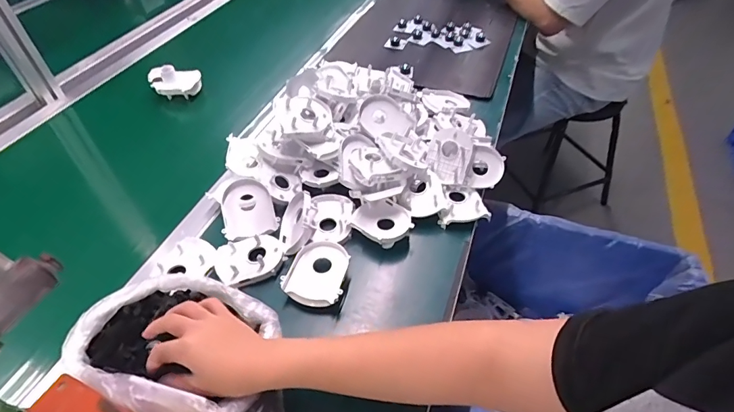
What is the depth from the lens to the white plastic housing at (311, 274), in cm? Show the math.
Opposite edges: (282, 276), (345, 276)
Real span across the view ≈ 7.7 cm
Span in pixels = 345 - 282 = 63 px
Focal length ≈ 420 px
Depth = focal length · real span / span in pixels = 420 · 7.7 / 63 = 51.3 cm
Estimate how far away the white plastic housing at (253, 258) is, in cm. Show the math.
Opposite edges: (214, 269), (284, 252)
Real span across the view ≈ 9.0 cm
Span in pixels = √((284 - 214)² + (269 - 252)²) = 72 px
Depth = focal length · real span / span in pixels = 420 · 9.0 / 72 = 52.5 cm
